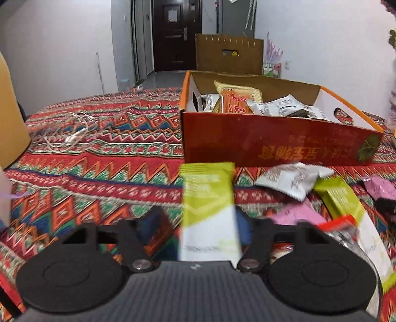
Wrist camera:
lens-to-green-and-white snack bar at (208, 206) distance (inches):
6
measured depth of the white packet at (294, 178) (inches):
6
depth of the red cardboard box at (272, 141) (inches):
8
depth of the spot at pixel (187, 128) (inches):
7
